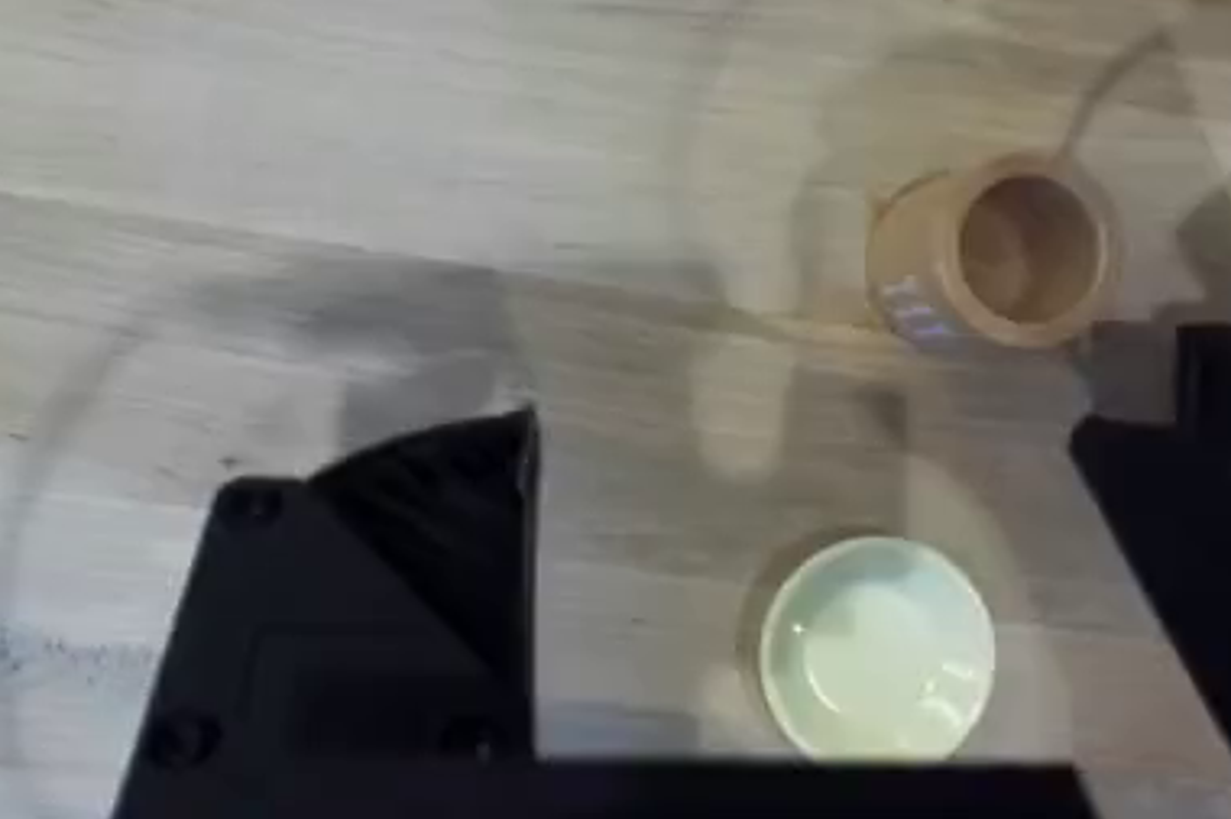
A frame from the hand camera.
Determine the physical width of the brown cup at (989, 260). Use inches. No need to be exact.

Roughly 3 inches.

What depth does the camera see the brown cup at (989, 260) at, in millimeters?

Roughly 391 millimeters.

